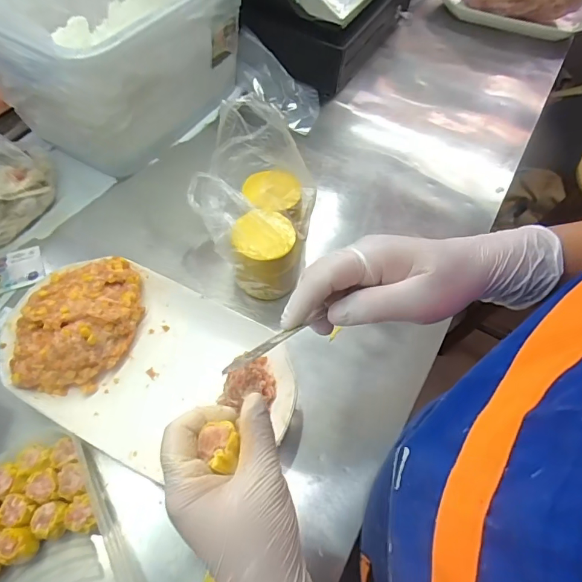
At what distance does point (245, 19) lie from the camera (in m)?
0.727

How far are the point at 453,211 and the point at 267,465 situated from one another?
54.1 centimetres

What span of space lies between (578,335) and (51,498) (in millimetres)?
428

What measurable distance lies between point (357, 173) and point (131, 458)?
524 millimetres

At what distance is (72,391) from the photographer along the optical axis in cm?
45.5

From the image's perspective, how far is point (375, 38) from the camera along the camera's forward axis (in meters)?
0.878

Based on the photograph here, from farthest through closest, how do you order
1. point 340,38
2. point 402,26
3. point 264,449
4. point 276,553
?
point 402,26 > point 340,38 > point 264,449 > point 276,553

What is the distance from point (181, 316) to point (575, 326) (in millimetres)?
406

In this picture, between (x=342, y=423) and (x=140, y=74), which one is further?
(x=140, y=74)

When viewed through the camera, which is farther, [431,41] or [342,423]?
[431,41]

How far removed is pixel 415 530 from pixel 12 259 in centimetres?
56.9

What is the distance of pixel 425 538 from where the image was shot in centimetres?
20.3

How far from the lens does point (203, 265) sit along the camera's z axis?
588 millimetres

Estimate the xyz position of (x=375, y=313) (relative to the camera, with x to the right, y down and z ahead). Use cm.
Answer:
(5.1, 1.4, 26.3)

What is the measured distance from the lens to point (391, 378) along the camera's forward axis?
1.624ft

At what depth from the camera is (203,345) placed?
0.506m

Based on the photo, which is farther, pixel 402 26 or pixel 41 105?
pixel 402 26

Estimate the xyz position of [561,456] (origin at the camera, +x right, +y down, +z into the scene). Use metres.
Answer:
(0.092, 0.056, 0.150)

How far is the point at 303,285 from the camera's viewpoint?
0.864ft

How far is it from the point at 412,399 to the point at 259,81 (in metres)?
0.588

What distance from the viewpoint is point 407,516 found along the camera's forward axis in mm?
228

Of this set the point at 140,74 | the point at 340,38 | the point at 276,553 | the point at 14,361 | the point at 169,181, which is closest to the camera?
the point at 276,553

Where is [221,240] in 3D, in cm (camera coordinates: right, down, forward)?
(-8.0, -5.7, 49.0)
